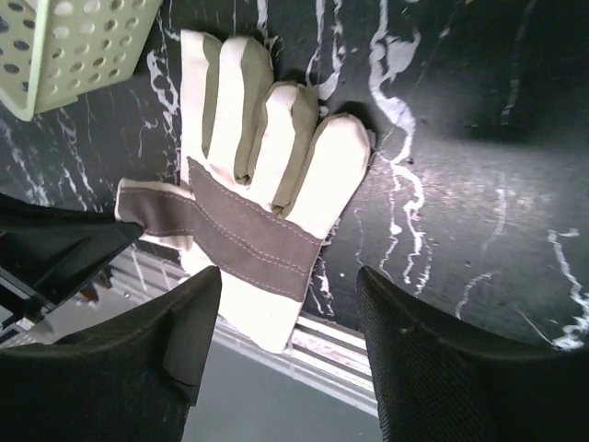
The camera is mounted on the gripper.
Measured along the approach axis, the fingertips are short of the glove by 3.6 in.
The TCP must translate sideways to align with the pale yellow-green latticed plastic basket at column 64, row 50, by 4.9 in left.
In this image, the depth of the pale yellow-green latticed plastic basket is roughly 7.8 in.
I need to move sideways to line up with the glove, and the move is 0.6 in left.
